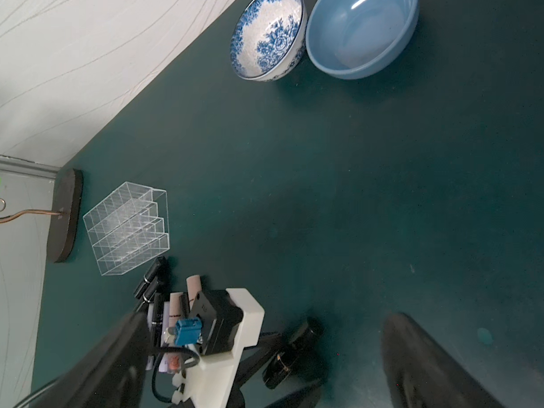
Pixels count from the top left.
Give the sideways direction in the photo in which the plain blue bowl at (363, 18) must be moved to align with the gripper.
left
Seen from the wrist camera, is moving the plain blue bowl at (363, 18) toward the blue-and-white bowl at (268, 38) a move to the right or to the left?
left
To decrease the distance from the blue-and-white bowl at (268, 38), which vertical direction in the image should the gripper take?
up
